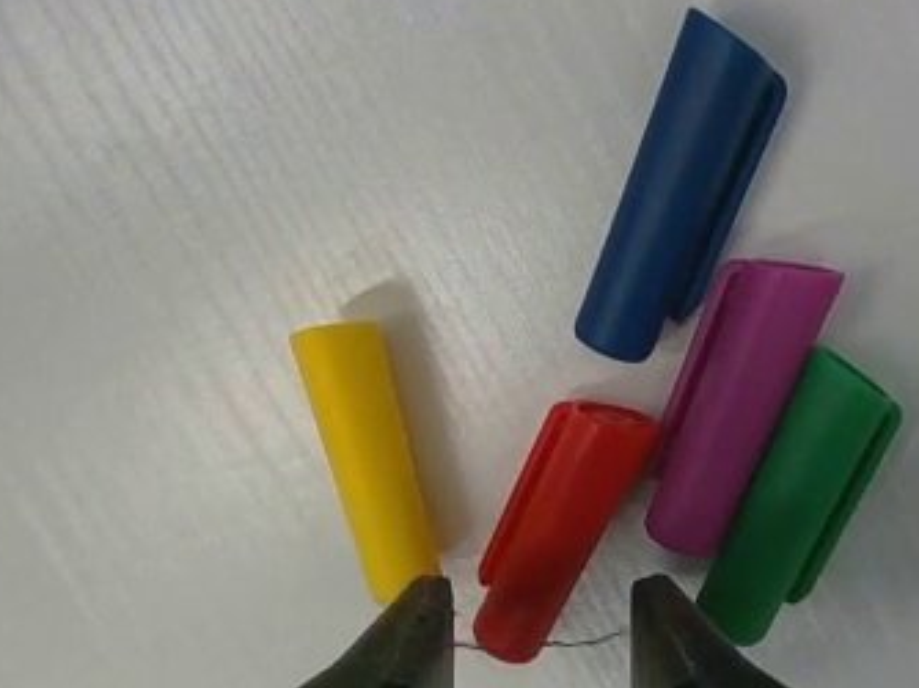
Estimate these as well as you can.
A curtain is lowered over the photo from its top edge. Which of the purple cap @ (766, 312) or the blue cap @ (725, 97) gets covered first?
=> The blue cap.
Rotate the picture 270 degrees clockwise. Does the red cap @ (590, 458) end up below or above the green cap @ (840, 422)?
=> Below.
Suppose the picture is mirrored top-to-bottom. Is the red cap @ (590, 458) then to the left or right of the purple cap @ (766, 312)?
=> Left.
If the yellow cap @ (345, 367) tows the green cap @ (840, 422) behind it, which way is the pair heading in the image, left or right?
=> Left.
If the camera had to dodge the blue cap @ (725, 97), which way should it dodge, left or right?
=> Left.
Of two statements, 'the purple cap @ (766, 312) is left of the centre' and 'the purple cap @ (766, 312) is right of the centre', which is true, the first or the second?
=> The second.
